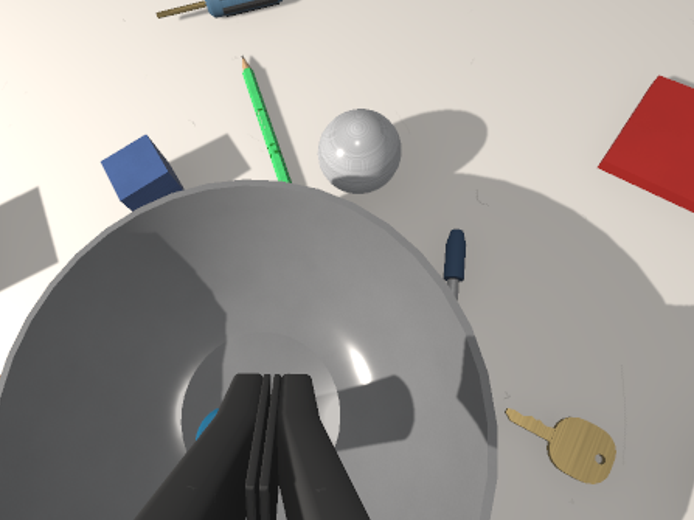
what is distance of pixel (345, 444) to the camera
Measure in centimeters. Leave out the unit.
20.7
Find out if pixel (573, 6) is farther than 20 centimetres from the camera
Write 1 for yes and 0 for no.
1
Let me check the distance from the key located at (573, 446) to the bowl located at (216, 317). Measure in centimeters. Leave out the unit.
17.1
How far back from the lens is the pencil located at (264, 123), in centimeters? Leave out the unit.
26.5
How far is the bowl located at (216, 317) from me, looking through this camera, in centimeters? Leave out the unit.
22.7
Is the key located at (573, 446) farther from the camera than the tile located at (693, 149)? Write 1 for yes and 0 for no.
0
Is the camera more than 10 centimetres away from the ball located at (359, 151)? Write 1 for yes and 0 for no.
1
